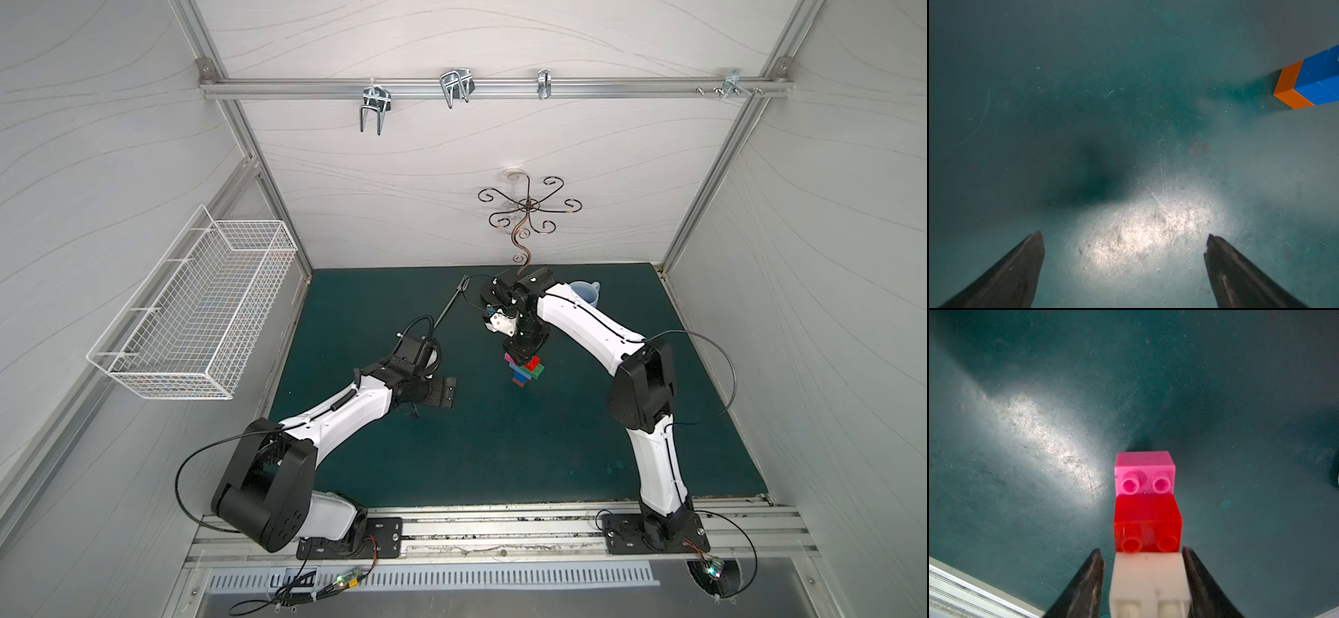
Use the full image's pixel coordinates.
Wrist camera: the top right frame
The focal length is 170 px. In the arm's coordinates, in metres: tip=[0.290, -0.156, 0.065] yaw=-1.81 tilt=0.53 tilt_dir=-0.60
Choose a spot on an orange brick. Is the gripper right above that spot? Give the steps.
Orange brick: pixel (1288, 85)
Spot straight below the gripper: (1113, 213)
Error right in the picture ≈ 0.169 m
Error up in the picture ≈ 0.110 m
Picture right, in the arm's axes = (cos(yaw), sin(yaw)) = (cos(-1.81), sin(-1.81)) = (-0.237, -0.972)
Picture up, in the arm's axes = (-sin(yaw), cos(yaw)) = (0.972, -0.237)
Move = error right × picture right + error up × picture up = 0.169 × (-0.237, -0.972) + 0.110 × (0.972, -0.237) = (0.067, -0.190) m
New position = tip + move = (0.290, -0.156) + (0.067, -0.190) = (0.357, -0.346) m
Length of the move = √(0.067² + (-0.190)²) = 0.201 m
Lined up (within 0.02 m)? 0.201 ≥ 0.02, so no
